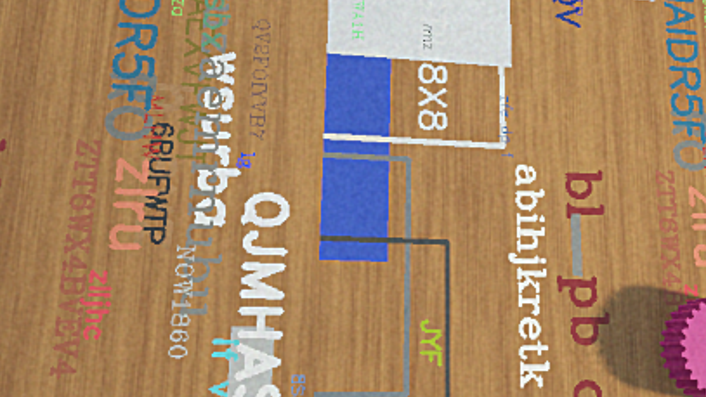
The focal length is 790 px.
From the camera, how far is the point at x=505, y=337? Answer: 21.3 cm
Estimate depth: the point at x=39, y=123. Answer: 21.3 cm
how about the point at x=122, y=28, is it farther than 10 cm from the camera Answer: yep
Where along the depth axis is the point at x=581, y=325, counting from the camera? Answer: 21.6 cm
From the camera, how far is the point at x=451, y=52? Answer: 22.8 cm
From the camera, how far is the point at x=481, y=39? Answer: 23.0 cm
Camera distance of the point at x=647, y=227? Answer: 22.3 cm
